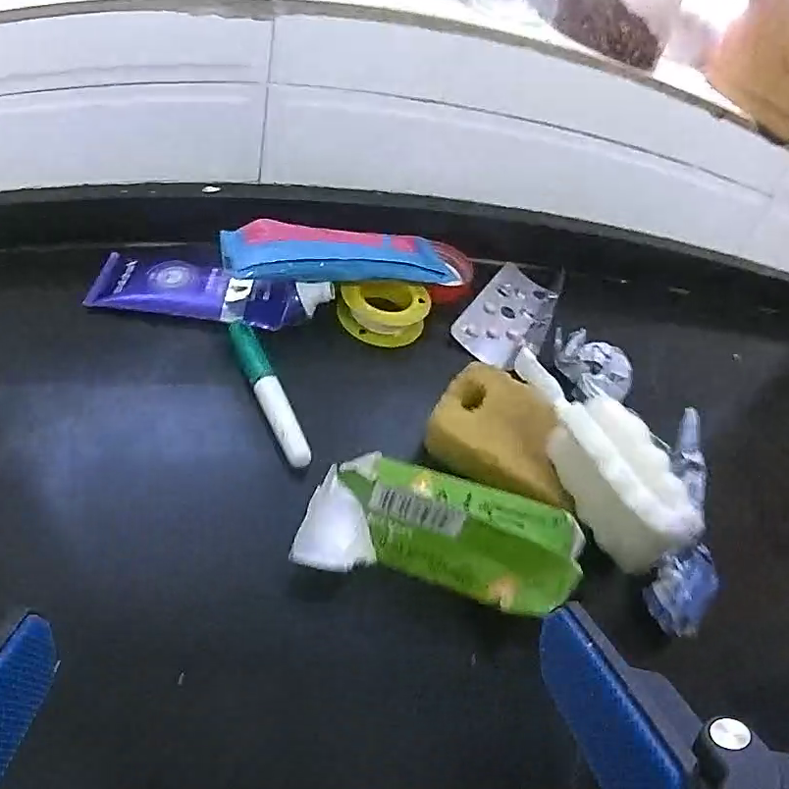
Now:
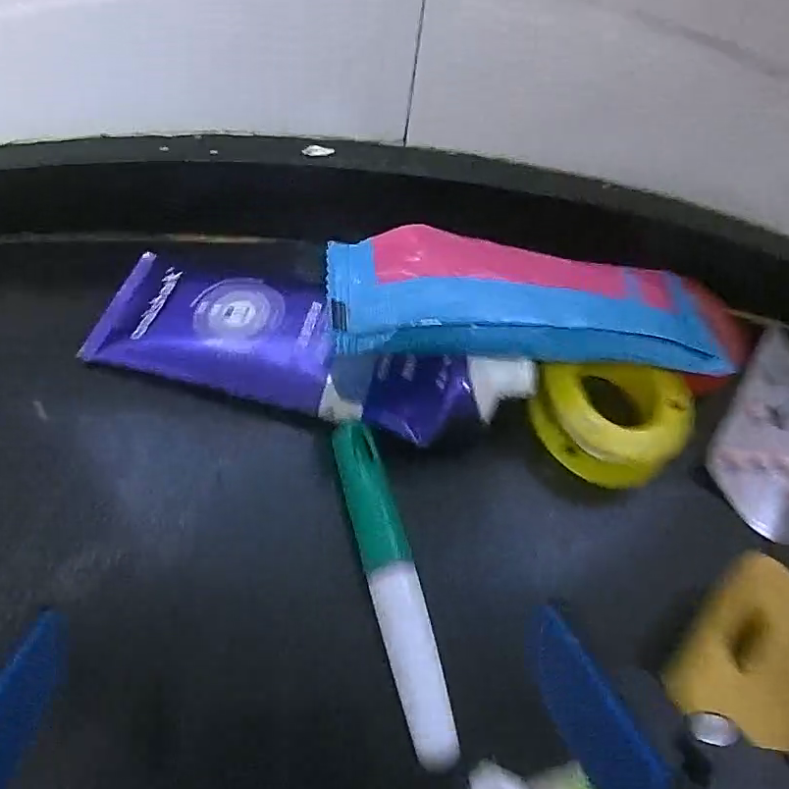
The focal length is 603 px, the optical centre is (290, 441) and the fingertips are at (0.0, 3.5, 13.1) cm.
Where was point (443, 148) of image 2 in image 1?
[283, 183]
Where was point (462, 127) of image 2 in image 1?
[294, 168]
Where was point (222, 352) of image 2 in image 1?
[164, 296]
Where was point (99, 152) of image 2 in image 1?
[84, 194]
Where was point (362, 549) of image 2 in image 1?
[248, 374]
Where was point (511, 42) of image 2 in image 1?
[316, 119]
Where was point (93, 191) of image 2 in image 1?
[80, 217]
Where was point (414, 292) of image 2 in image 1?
[264, 249]
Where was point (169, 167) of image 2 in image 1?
[126, 201]
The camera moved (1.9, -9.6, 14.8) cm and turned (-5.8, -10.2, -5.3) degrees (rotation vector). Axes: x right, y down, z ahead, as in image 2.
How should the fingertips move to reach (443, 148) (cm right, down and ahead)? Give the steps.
Same point in image 1: (283, 183)
Lens distortion: large, but it mostly cancels out here
With the camera's turn undone = (283, 183) rotated by (5.8, 10.2, 5.3) degrees = (422, 107)
Shift in y = 107 - 148 = -41 px
Pixels from centre = 107 - 441 = -334 px
Depth = (focal length · move down - pixels from centre · move ahead) / shift = (603 · (-9.6) - (-334) · 14.8) / (-41) = (-5788.8 - (-4943.2)) / (-41) = -845.6 / (-41) = 20.6 cm
Right of the camera ≈ 5.8 cm
Down from the camera ≈ -11.1 cm
From the fingertips = (right, down, depth) - fingertips = (5.8, -11.1, 20.6) - (0.0, 3.5, 13.1) = (5.8, -14.6, 7.5) cm
Would the fingertips close on that exact spot? no
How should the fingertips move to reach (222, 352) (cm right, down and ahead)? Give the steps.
Same point in image 1: (164, 296)
Lens distortion: too large to triangulate
Depth ≈ 19.4 cm
Right of the camera = (x - centre x) · depth / focal length = (222 - 290) · 19.4 / 603 = -2.2 cm
Down from the camera = (y - centre y) · depth / focal length = (352 - 441) · 19.4 / 603 = -2.9 cm
From the fingertips = (right, down, depth) - fingertips = (-2.2, -2.9, 19.4) - (0.0, 3.5, 13.1) = (-2.2, -6.4, 6.3) cm
Would the fingertips close on that exact spot? no
